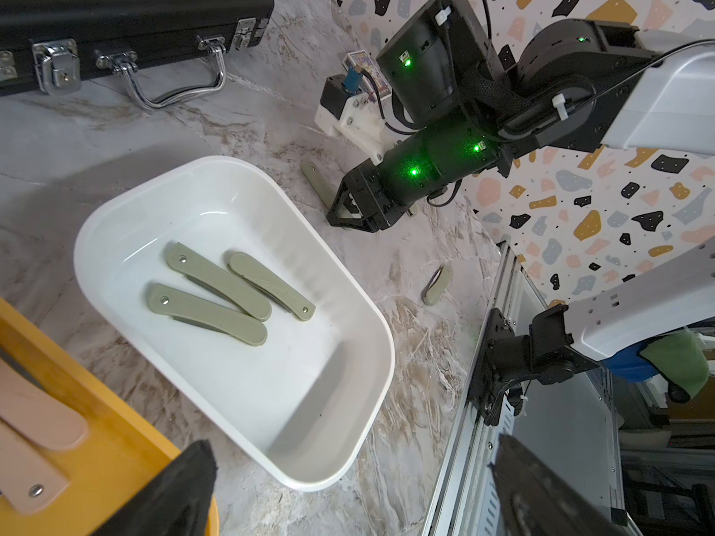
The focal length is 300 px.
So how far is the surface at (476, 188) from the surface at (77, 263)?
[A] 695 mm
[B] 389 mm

[A] 695 mm

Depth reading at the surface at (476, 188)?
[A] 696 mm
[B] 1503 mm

[A] 696 mm

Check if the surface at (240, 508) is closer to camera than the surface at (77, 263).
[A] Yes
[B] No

[B] No

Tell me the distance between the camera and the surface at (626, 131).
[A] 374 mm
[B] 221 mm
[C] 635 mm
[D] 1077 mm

[B] 221 mm

